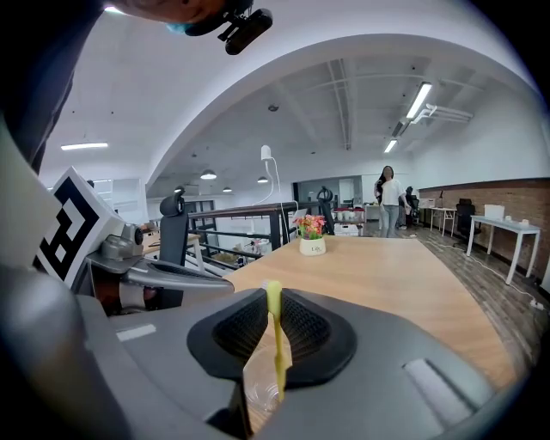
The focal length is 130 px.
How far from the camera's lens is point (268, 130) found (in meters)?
3.42

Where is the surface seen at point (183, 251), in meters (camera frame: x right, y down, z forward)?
(-0.550, 0.174, 0.680)

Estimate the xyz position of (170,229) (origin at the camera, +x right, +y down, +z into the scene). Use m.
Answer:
(-0.740, 0.046, 0.778)

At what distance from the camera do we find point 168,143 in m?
1.66

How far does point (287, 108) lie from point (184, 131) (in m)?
2.52

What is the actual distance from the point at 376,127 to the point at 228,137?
476.5 cm

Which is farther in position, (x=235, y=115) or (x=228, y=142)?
(x=228, y=142)

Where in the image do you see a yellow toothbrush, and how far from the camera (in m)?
(274, 299), 0.098 m

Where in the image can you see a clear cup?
(260, 391)

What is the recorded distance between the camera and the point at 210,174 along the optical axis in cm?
388.8

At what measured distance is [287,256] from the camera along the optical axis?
2.051 feet

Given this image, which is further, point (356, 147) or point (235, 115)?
point (356, 147)

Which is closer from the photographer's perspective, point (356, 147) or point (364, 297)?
point (364, 297)

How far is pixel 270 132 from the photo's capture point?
11.714 feet

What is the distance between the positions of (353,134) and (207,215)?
499.1cm

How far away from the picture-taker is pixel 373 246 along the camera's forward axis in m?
0.60

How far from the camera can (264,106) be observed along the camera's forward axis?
97.04 inches

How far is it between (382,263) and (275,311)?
21.41 inches

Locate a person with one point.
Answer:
(388, 198)

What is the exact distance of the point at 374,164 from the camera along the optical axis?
4.23m
